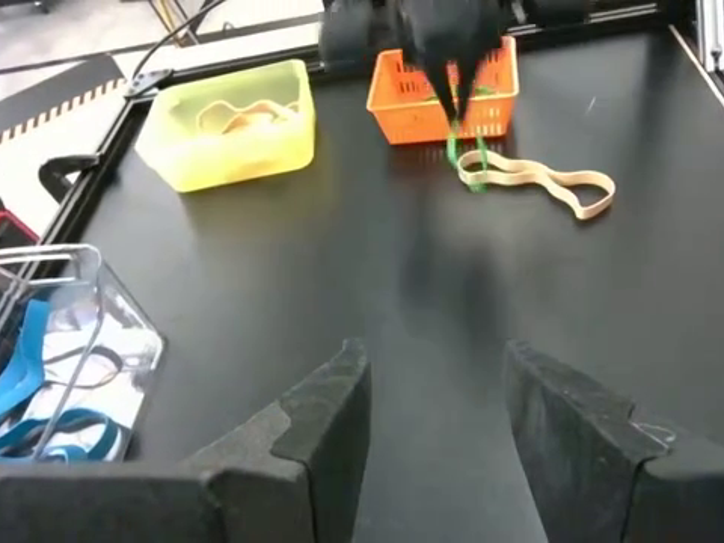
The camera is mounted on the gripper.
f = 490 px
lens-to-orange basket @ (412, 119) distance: 510 millimeters
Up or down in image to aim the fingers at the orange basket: up
